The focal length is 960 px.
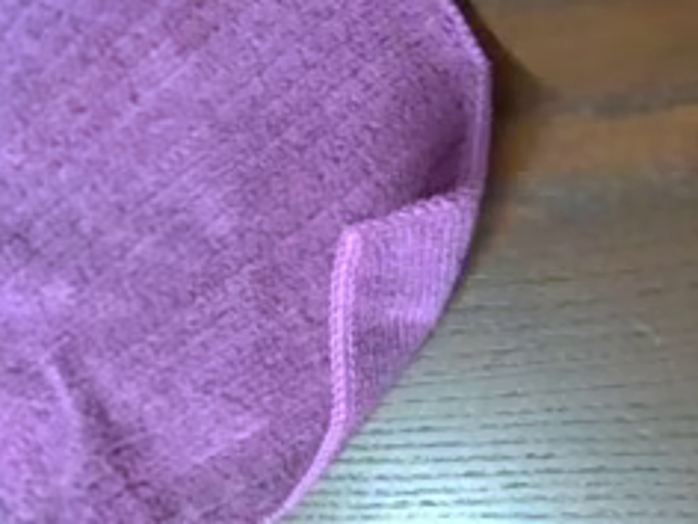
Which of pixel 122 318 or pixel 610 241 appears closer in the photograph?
pixel 610 241

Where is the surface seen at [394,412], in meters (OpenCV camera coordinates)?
(0.012, 0.038, 0.244)

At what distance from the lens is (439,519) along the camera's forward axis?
24.5 centimetres

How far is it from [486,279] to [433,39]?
58 millimetres

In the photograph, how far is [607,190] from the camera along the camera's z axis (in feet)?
0.705

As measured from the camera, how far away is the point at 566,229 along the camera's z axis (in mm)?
220

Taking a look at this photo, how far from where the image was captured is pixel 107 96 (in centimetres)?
25.2

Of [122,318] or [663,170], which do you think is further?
[122,318]

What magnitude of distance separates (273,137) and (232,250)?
0.031 meters

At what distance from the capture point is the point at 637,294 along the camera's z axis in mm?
216

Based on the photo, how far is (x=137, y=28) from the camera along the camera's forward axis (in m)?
0.244

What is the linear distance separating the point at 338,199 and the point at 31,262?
0.316 feet

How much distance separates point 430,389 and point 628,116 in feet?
0.267

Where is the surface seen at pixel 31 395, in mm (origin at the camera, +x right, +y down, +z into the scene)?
(-91, 38, 277)

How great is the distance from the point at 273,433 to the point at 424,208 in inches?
2.98

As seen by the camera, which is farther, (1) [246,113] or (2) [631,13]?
(1) [246,113]

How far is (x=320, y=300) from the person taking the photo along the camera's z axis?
239 millimetres

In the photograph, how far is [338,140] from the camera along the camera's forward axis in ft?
0.757

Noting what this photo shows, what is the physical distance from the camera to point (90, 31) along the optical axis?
248mm

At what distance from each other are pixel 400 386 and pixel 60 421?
0.330 feet

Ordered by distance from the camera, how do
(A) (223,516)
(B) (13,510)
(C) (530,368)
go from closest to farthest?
1. (C) (530,368)
2. (A) (223,516)
3. (B) (13,510)

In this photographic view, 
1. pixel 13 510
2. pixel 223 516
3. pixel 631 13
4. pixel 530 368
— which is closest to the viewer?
pixel 631 13

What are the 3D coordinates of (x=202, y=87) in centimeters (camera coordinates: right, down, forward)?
(-3.7, -4.4, 24.3)
